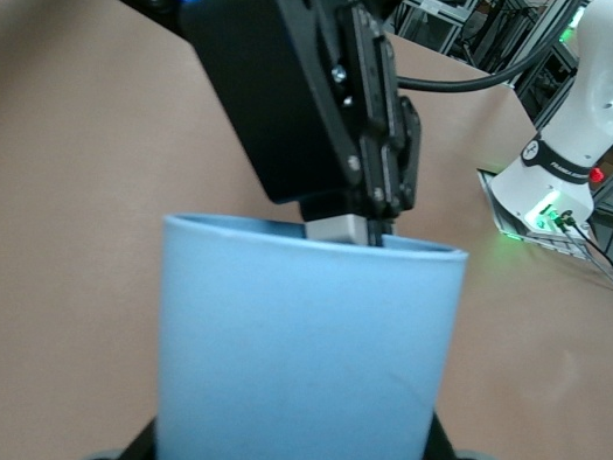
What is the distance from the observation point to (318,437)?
0.333 feet

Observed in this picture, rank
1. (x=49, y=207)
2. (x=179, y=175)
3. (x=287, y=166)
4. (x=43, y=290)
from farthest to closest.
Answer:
(x=179, y=175) > (x=49, y=207) > (x=43, y=290) > (x=287, y=166)

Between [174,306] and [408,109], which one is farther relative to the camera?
[408,109]

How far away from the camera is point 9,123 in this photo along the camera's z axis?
60.0 centimetres

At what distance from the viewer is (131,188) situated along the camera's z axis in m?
0.59

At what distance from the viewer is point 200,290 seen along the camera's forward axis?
10.4 cm

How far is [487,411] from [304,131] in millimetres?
522

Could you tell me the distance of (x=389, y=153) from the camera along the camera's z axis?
0.505 feet

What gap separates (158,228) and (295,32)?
0.48 m

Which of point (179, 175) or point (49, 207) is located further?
point (179, 175)

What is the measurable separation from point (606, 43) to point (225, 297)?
2.566 feet

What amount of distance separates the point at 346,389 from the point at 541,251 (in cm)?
82.5

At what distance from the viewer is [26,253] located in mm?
482

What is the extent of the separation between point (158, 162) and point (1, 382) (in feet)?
1.10

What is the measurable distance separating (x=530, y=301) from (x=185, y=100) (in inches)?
25.53

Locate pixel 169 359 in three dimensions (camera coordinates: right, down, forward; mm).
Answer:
(-33, 32, 111)

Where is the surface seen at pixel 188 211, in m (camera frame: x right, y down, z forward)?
(-0.152, -0.023, 0.596)

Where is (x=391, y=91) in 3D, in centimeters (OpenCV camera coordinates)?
(3.0, -4.8, 15.9)

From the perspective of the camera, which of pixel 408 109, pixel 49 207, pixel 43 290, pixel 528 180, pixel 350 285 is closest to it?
pixel 350 285

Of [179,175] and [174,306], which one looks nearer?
[174,306]

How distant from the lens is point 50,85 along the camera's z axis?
2.216ft

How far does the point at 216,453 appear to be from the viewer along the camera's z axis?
0.10 metres

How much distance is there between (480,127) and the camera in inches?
43.08
